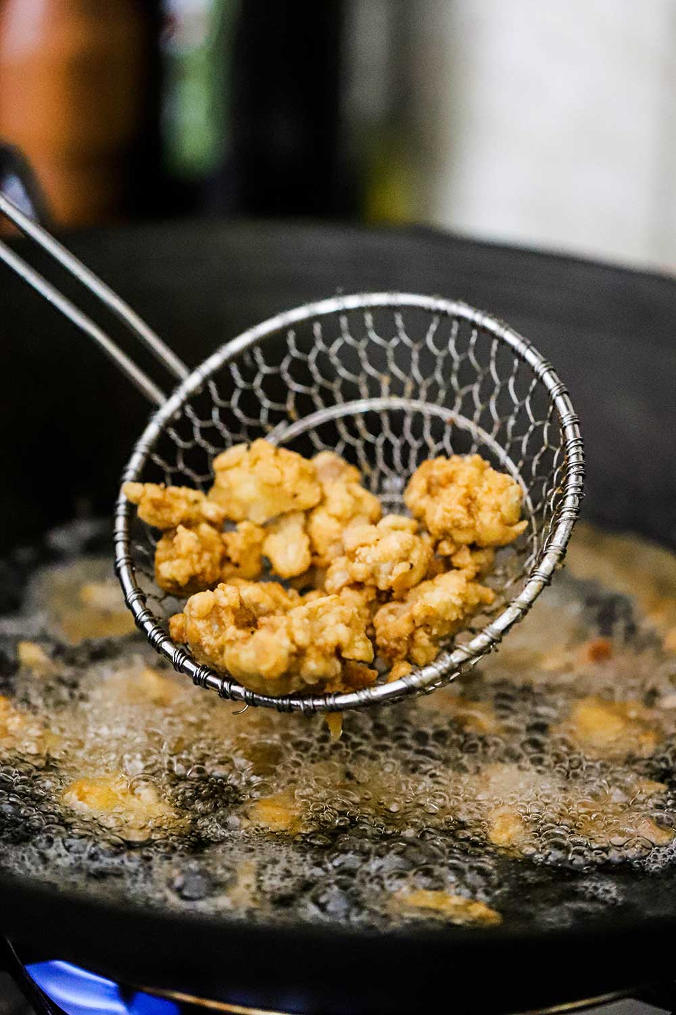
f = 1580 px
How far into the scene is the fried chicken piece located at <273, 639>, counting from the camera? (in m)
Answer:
0.408 metres
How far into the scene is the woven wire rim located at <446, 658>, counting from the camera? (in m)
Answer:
0.424 metres
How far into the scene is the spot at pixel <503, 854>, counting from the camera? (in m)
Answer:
0.435 metres
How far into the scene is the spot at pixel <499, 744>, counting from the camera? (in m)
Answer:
0.479 metres
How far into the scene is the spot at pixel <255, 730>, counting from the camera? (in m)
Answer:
0.478 metres
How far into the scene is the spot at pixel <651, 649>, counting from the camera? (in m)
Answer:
0.530 metres
